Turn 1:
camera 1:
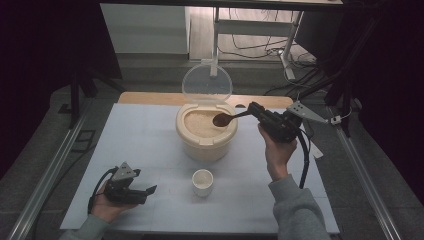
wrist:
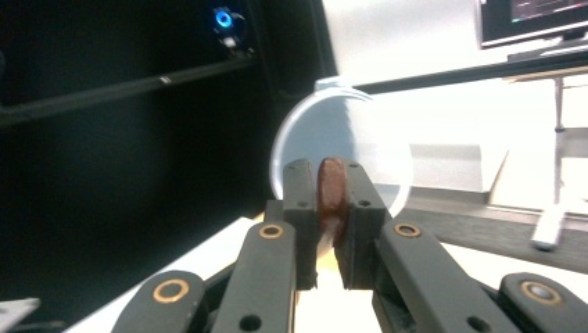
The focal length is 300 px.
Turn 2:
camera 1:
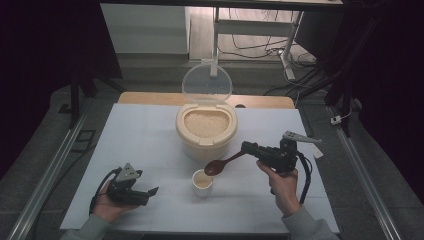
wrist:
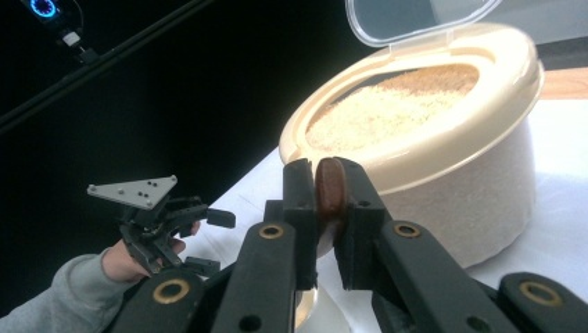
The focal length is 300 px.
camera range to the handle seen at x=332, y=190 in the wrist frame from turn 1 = 8.7cm
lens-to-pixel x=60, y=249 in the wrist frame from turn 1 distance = 98.3cm
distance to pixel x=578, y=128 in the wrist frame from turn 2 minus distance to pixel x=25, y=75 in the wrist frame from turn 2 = -60.0cm
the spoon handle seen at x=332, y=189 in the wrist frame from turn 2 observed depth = 8.7cm
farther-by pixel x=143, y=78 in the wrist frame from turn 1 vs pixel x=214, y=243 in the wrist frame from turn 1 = 48.6cm
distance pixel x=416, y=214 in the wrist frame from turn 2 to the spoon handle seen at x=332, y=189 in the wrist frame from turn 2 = 13.9cm
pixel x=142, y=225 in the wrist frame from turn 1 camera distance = 116.3cm
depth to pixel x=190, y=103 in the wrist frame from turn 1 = 127.7cm
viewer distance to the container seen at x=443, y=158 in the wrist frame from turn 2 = 16.8cm
